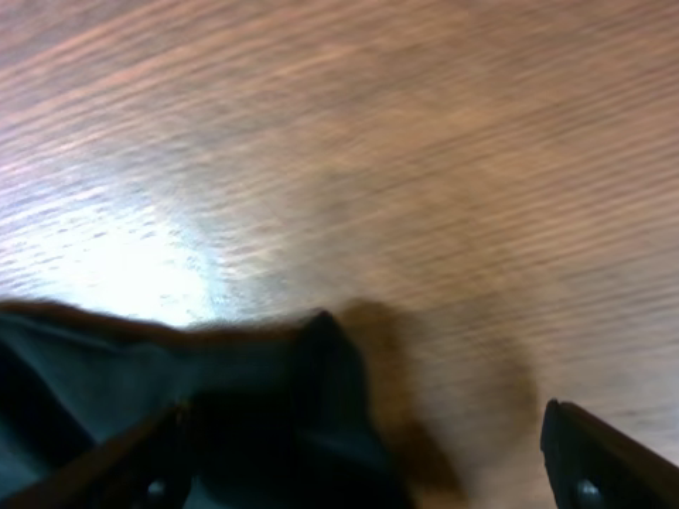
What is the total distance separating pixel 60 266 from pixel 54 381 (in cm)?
3.3

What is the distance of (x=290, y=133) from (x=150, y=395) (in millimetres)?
79

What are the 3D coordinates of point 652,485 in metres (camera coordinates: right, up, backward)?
(0.042, -0.031, -0.058)

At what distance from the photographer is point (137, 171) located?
124mm

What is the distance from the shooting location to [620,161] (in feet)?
0.30

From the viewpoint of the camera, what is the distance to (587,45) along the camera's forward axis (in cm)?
9.2

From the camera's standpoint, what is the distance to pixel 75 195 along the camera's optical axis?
0.13 metres

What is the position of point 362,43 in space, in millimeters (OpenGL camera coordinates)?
(6, 49, -105)

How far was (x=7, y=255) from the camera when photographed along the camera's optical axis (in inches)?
5.42

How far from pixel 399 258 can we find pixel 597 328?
4.6 centimetres

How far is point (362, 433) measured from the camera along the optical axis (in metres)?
0.11

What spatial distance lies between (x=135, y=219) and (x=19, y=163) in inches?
1.58

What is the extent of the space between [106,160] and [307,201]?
0.188 ft

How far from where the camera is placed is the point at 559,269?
0.10 m

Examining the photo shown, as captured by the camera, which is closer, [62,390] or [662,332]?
[662,332]

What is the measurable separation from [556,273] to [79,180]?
0.407ft

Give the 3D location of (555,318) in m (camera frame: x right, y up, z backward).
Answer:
(0.048, -0.014, -0.098)

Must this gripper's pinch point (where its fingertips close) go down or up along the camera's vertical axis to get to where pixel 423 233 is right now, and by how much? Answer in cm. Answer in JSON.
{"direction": "up", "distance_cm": 3.9}

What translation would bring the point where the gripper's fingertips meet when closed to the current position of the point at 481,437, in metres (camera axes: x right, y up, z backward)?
(0.026, -0.008, -0.010)

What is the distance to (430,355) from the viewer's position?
0.11 metres

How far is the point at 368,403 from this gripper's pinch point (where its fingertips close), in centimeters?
1.7

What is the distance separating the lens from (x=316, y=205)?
111 millimetres

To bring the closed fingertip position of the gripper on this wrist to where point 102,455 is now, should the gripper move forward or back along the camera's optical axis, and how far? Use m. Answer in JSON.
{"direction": "back", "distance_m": 0.025}

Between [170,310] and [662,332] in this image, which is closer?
[662,332]

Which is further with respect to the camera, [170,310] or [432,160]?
[170,310]
